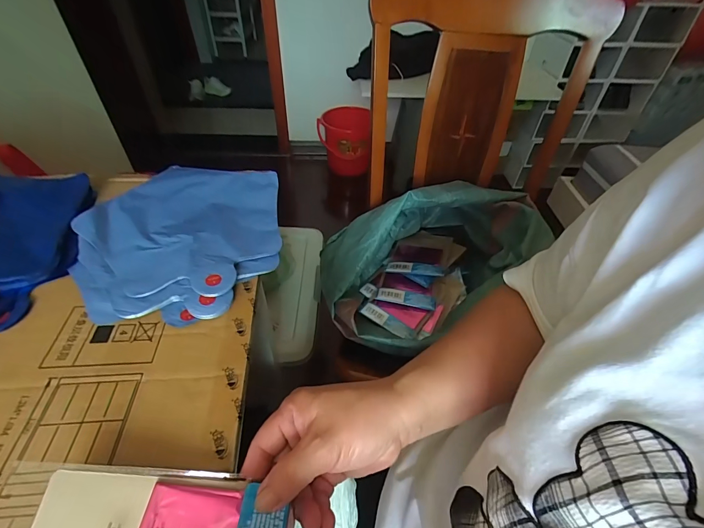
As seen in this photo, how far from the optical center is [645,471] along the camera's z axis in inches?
5.09

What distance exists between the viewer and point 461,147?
853mm

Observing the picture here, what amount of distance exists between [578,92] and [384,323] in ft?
2.287

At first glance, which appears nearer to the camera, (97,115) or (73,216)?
(73,216)

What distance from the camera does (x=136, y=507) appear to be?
213 mm

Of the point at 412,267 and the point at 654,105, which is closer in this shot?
the point at 412,267

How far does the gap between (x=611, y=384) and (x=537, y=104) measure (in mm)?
2186

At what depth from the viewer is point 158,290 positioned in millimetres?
342

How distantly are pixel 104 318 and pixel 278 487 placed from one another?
9.21 inches

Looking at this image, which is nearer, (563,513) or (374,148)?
(563,513)

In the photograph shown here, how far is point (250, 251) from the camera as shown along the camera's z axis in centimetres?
38.4

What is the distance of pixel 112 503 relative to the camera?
0.213m

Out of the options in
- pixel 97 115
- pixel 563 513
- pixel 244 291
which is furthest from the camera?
pixel 97 115

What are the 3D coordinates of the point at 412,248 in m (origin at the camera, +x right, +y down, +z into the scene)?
(0.133, -0.034, 0.755)

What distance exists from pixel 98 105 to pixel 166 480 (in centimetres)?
119.9

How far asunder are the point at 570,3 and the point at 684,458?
879 mm

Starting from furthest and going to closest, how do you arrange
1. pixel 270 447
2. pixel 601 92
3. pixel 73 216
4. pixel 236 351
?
1. pixel 601 92
2. pixel 73 216
3. pixel 236 351
4. pixel 270 447

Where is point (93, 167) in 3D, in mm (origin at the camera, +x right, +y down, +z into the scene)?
(-844, -315, 1126)

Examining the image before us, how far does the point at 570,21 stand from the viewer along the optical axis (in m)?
0.692

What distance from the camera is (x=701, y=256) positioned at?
0.150m

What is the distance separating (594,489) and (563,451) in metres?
0.020

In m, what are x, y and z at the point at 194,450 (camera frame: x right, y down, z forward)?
(-0.115, 0.137, 0.252)

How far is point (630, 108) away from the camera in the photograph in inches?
82.10
